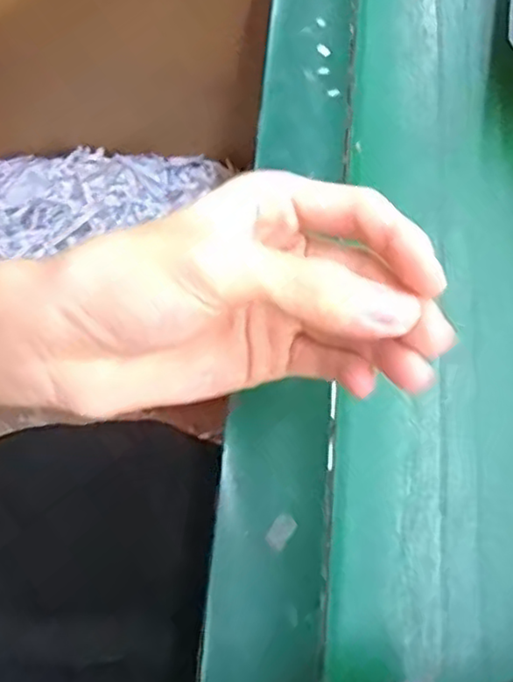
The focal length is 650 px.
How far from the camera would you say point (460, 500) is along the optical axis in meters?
0.311

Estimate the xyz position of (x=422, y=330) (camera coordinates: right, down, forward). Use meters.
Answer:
(0.049, -0.004, 0.185)

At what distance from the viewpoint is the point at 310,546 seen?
0.313 metres

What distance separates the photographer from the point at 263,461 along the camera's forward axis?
1.053 ft

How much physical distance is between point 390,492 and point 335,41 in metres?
0.258

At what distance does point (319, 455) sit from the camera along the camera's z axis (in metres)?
0.320

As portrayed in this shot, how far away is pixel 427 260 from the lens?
0.609ft

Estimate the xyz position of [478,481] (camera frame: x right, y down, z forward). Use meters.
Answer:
(0.108, 0.066, 0.312)

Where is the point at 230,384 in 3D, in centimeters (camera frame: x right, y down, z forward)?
(-0.7, 1.4, 24.6)

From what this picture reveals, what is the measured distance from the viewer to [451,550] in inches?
12.08

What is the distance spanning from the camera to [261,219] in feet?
0.723

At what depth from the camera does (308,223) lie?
0.217 meters

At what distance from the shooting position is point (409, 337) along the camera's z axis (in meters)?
0.186

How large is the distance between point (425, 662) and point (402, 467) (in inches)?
3.12

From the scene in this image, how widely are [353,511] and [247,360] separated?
0.369ft

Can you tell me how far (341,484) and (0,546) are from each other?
22.7cm

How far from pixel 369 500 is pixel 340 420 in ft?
0.129

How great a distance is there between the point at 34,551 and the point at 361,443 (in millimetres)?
226
